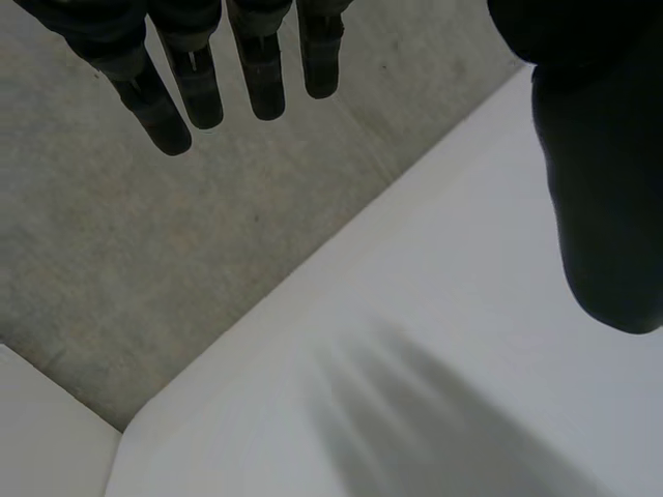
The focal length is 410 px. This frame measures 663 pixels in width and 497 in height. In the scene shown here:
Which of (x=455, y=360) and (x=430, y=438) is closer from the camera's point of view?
(x=430, y=438)

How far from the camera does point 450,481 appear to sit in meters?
0.217

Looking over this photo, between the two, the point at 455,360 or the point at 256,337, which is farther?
the point at 256,337

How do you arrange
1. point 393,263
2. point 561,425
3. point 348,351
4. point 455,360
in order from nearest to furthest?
point 561,425
point 455,360
point 348,351
point 393,263

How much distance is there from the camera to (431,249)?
0.423 m

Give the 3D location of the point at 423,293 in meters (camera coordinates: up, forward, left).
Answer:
(-0.038, 0.371, -0.083)

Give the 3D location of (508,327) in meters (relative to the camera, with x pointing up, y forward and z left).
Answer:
(-0.051, 0.275, -0.119)

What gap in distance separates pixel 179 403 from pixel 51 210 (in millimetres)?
303

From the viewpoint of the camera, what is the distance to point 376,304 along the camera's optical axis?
0.405 m

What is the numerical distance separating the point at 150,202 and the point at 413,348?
0.425m

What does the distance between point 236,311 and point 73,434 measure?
0.254 metres

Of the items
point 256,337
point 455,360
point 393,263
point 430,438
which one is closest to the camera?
point 430,438

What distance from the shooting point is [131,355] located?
58.9cm

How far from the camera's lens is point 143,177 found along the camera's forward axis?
55.6 cm

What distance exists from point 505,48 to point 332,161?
1.225 ft

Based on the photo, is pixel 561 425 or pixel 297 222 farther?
pixel 297 222

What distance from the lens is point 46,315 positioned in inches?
21.50

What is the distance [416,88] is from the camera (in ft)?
2.165

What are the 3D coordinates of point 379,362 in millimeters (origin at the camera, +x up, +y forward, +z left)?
(-91, 333, -39)

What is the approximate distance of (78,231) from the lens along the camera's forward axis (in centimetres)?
54.2

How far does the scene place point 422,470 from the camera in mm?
233

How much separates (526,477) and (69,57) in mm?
632

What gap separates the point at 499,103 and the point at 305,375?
0.530 meters
